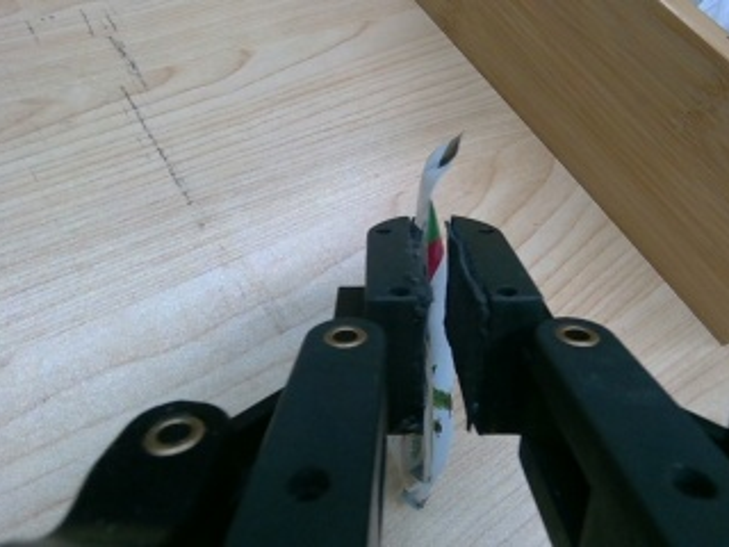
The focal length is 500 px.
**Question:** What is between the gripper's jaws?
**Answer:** a thin, mostly white packet

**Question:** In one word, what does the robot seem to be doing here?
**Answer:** Grasping

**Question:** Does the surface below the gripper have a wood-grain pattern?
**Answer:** Yes, it has a light wood-grain pattern.

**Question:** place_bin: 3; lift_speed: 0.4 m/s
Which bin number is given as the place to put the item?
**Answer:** bin 3

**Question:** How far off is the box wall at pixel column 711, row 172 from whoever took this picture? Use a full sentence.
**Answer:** The picture puts the box wall at pixel column 711, row 172 at a depth of 0.159 m.

